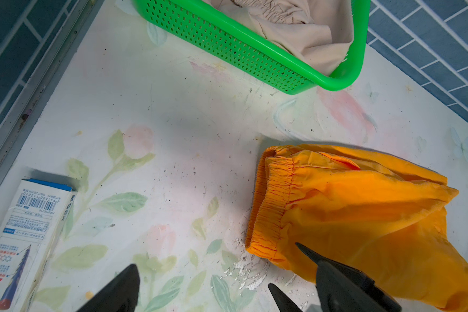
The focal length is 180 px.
<question>Is the orange shorts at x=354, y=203 left or right of the robot hand?</question>
<answer>right</answer>
<question>please estimate depth for the orange shorts
Report lengths in millimetres. Leave out the unit.</question>
<answer>326</answer>
